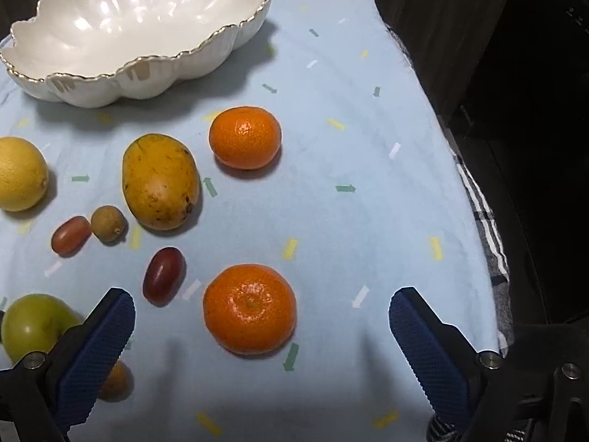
Which side of the green apple is the inner side, facing the mango, in the image, right or left?
right
Would the lemon be on the left or right hand side of a person facing the camera head-on?
right
If a scanner bar swept this photo starting at its right side, which would it pass over later, the mango or the green apple?
the green apple
Would a camera move just long enough to touch the mango be too short to touch the green apple?
no
If the checked towel at x=486, y=235 were slid sideways to the nearer side edge of the photo, which edge would it reach, right or left?
right
Which half of the picture (left or right) would you mask so that the lemon stays visible?
right
